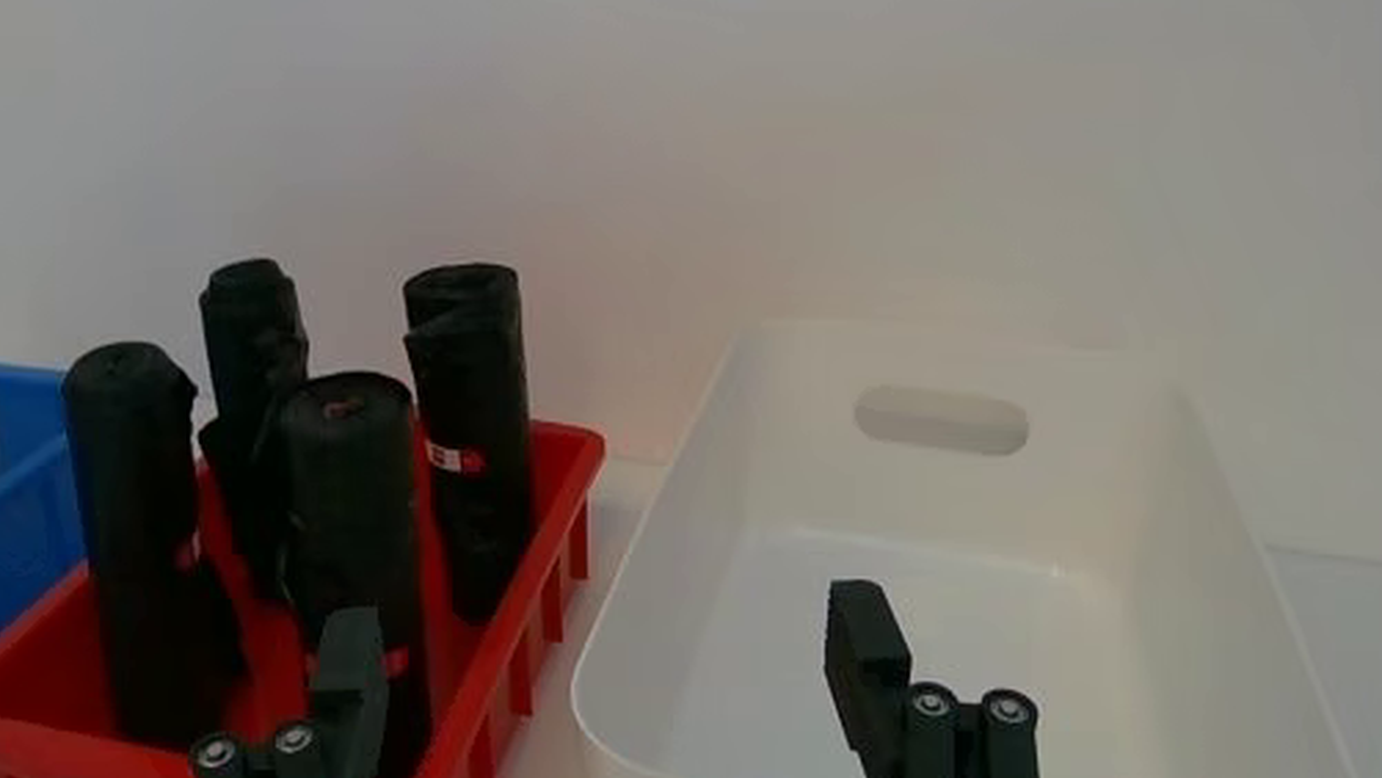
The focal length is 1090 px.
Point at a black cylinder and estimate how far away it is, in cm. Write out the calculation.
Pixel: (172, 641)
Opposite edges: (90, 556), (196, 538)
Span in the image = √((196 − 90)² + (556 − 538)²) = 108 px
True span ≈ 3.6 cm
Depth = focal length × true span ÷ span in the image = 1090 × 3.6 ÷ 108 = 36.3 cm
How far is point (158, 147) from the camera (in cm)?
64.2
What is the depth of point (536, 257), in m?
0.599
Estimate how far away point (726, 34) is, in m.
0.524
